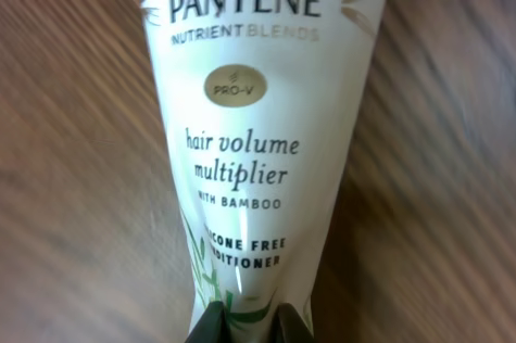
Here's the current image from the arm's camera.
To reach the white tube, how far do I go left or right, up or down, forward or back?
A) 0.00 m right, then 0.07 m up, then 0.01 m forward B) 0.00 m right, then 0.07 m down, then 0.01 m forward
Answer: A)
